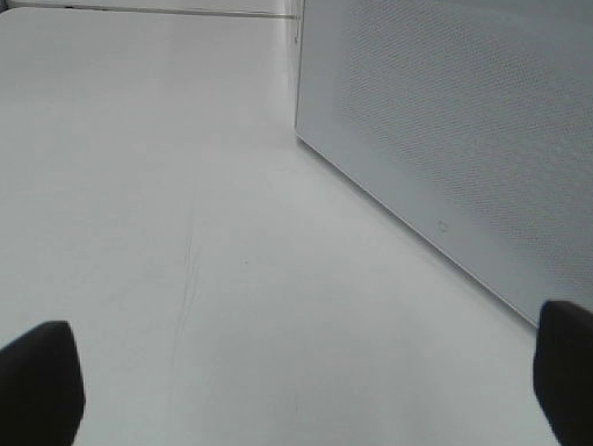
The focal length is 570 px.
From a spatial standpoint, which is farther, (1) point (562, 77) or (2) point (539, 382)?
(1) point (562, 77)

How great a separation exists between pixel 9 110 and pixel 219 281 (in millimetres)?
303

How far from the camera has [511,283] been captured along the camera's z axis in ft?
1.38

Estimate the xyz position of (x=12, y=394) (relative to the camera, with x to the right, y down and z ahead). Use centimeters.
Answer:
(-4.7, 2.8, 9.7)

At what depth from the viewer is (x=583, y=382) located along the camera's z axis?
10.3 cm

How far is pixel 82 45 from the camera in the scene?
662mm

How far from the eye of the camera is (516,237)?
393 millimetres

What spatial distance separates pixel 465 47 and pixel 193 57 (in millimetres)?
387

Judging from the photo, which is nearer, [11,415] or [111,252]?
[11,415]

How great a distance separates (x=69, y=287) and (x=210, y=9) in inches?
17.11

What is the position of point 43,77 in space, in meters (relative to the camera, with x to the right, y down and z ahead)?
(-0.269, -0.155, 0.619)

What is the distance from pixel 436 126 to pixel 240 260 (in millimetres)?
185

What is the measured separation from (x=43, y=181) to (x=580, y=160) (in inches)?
16.92

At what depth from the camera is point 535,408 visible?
1.275ft

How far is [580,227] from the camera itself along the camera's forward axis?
0.35 m

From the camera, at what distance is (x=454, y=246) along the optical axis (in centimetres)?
45.4

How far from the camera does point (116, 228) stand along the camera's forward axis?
482 mm

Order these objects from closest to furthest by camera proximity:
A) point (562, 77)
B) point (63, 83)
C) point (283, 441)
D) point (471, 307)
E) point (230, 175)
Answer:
point (562, 77) → point (283, 441) → point (471, 307) → point (230, 175) → point (63, 83)

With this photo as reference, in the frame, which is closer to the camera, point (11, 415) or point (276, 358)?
point (11, 415)

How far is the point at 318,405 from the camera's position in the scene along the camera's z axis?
0.38 m

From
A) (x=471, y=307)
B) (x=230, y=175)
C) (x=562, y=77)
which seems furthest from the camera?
(x=230, y=175)

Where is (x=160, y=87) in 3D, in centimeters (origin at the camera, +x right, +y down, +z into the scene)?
(-14.5, -14.5, 61.5)

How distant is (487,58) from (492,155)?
0.213ft
